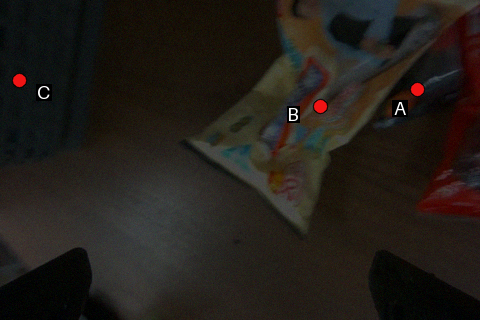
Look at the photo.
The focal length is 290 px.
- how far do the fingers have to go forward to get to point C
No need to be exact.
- 11 inches
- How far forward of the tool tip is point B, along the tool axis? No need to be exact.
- 5 inches
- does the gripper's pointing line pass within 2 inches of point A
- no
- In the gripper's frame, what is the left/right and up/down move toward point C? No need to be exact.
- 10 inches left, 1 inch up
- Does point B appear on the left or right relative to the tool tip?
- right
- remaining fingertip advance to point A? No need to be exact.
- 5 inches
